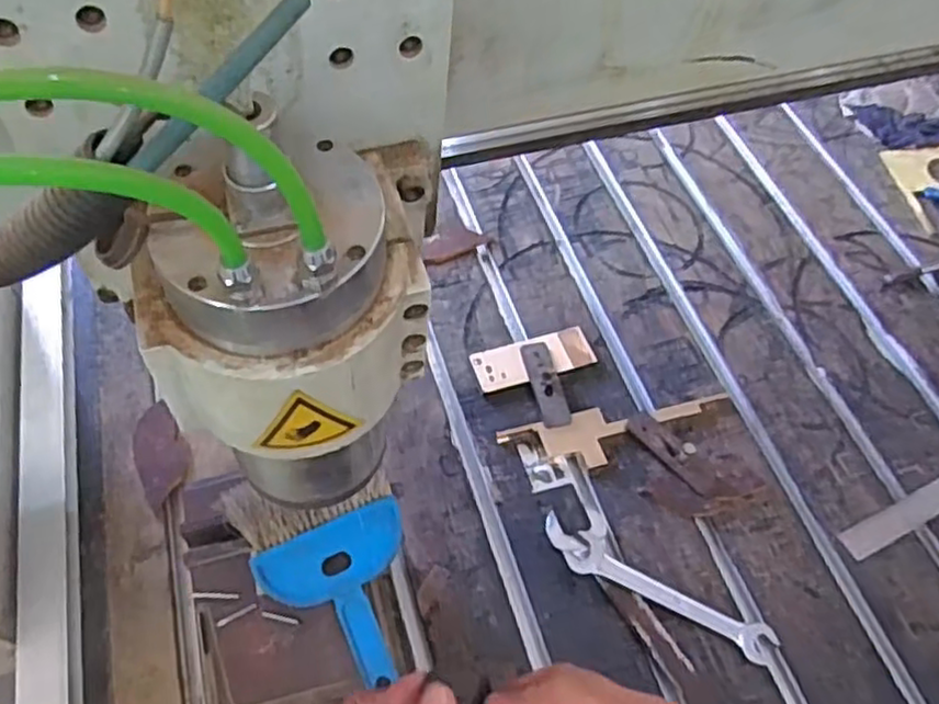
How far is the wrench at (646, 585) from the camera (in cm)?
68.7
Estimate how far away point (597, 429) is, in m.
0.768
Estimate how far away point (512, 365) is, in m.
0.816
